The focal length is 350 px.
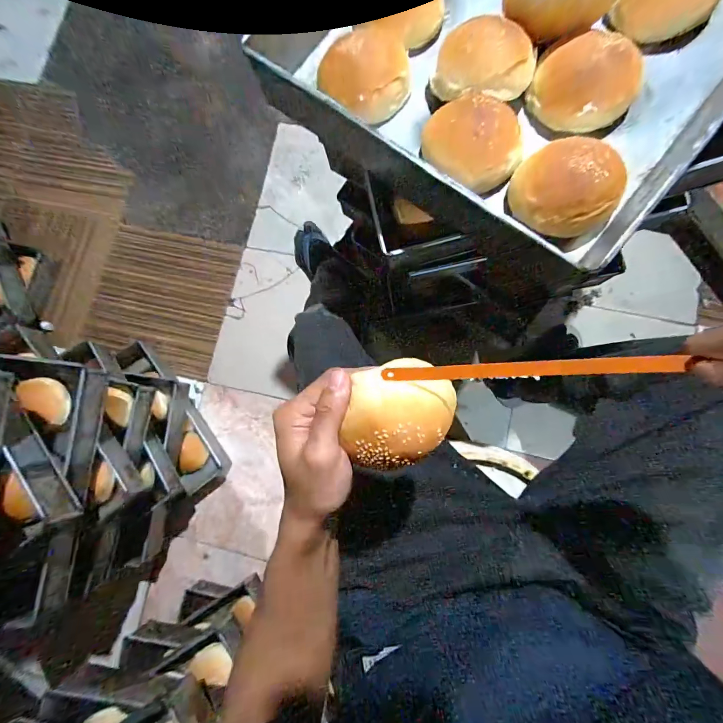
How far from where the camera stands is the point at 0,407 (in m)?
0.485

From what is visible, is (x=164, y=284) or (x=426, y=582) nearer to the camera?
(x=426, y=582)

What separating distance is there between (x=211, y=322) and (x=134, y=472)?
0.500 metres

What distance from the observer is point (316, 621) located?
296 mm

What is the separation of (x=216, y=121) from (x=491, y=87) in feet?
3.224

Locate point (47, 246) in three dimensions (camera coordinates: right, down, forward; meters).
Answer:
(-0.930, -0.342, 1.030)

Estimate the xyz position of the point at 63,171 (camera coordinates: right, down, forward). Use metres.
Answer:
(-0.969, -0.617, 1.130)

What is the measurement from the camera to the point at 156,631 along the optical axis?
0.722 m

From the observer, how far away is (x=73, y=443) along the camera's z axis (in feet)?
1.872

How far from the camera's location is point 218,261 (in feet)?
3.652

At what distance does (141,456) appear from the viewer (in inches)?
28.12

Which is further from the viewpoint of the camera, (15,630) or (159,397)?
(159,397)

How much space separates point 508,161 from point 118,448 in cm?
76.9

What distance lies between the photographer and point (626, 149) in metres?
0.367

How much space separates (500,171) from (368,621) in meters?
0.490

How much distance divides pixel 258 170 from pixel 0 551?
1076 millimetres

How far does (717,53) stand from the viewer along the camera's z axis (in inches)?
13.75

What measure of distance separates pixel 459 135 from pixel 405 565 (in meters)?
0.466

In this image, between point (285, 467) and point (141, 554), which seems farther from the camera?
point (141, 554)

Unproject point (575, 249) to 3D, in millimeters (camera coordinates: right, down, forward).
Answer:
(215, -112, 349)

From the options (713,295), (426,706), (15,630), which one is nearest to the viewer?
(426,706)

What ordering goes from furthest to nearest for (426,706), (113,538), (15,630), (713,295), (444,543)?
1. (713,295)
2. (113,538)
3. (15,630)
4. (444,543)
5. (426,706)

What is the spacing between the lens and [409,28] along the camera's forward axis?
1.278ft
